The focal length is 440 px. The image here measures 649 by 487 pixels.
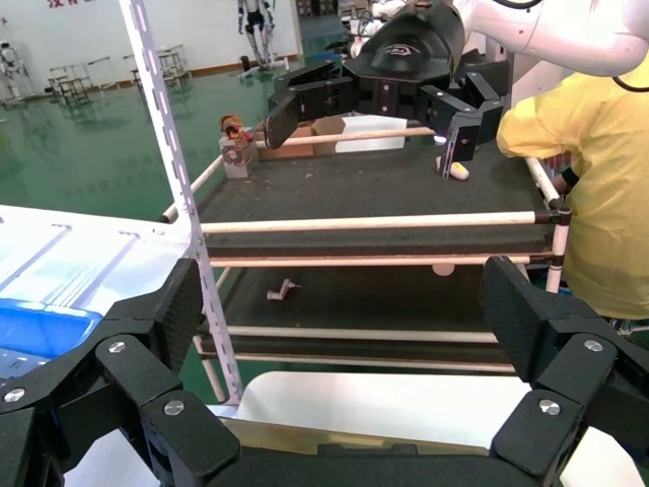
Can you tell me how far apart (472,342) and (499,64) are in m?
1.150

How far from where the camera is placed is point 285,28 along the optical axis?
19.776ft

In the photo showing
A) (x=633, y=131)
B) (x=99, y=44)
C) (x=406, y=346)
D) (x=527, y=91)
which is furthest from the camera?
(x=99, y=44)

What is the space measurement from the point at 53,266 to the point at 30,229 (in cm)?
11.8

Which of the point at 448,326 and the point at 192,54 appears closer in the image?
the point at 448,326

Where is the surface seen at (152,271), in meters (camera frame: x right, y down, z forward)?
(-0.240, 0.039, 0.610)

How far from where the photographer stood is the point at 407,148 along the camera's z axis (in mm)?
1628

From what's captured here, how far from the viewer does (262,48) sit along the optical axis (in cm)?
610.2

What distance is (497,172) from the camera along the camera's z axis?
1.351 meters

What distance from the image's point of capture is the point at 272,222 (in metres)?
1.157

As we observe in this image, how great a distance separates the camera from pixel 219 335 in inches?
29.72

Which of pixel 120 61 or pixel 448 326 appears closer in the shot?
pixel 448 326

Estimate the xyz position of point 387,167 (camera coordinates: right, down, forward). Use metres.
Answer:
(0.213, -0.255, 1.501)

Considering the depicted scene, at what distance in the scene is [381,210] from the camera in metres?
1.238

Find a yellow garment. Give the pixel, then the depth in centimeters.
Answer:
[634,172], 94.8 centimeters

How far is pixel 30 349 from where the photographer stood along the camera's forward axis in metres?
0.450

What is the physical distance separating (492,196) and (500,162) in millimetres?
240

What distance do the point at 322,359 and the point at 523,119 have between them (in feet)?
2.875
